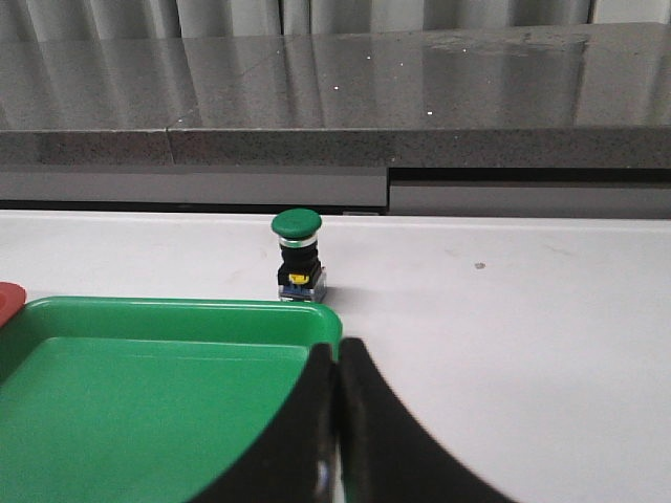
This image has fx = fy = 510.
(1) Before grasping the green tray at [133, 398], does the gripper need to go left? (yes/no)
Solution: yes
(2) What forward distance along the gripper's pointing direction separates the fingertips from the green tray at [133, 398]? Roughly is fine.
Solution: 18 centimetres
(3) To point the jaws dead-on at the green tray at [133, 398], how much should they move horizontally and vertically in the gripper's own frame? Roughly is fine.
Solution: left: 13 centimetres and down: 15 centimetres
